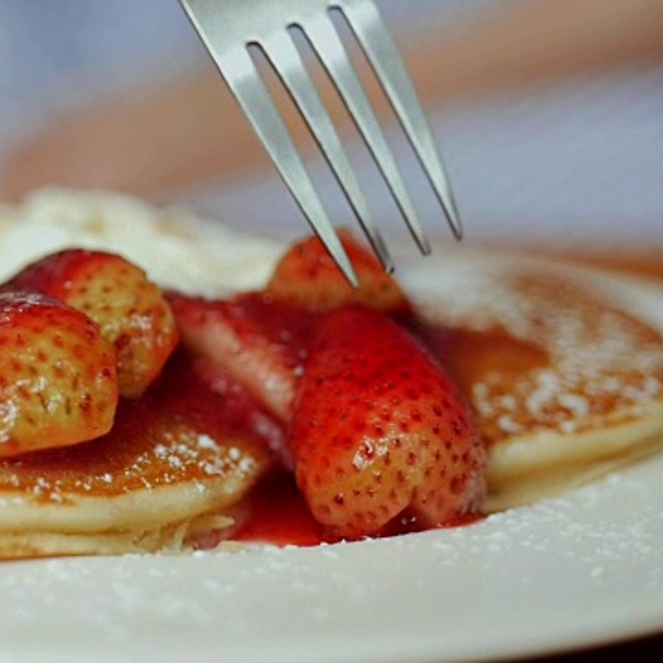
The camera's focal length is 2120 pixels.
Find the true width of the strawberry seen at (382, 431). Roughly 0.027 meters
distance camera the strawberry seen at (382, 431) Roughly 0.320 meters
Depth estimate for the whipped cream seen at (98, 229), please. Roughly 0.407 meters
